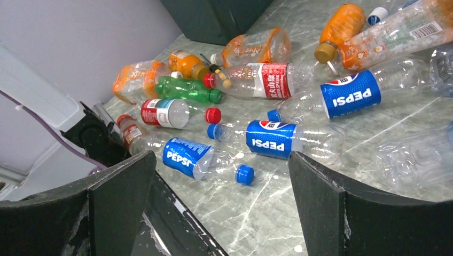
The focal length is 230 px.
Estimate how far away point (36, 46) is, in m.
0.569
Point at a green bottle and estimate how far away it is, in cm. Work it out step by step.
Pixel: (172, 88)
Edges: (187, 99), (189, 79)
Apparent span = √((189 - 187)² + (99 - 79)²) = 20 px
Actual span ≈ 4.5 cm
Distance from the camera = focal length · actual span / apparent span = 230 · 4.5 / 20 = 51.8 cm
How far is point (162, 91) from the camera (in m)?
0.539
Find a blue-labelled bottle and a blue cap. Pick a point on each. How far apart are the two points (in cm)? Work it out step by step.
Blue-labelled bottle: pixel (392, 80), depth ≈ 33.4 cm
Blue cap: pixel (245, 172), depth ≈ 36.3 cm
Gap across the image ≈ 25.3 cm
Depth gap = 36.3 - 33.4 = 2.9 cm
Straight-line distance = √(gap across the image² + depth gap²) = √(25.3² + 2.9²) = 25.5 cm
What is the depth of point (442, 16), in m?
0.336
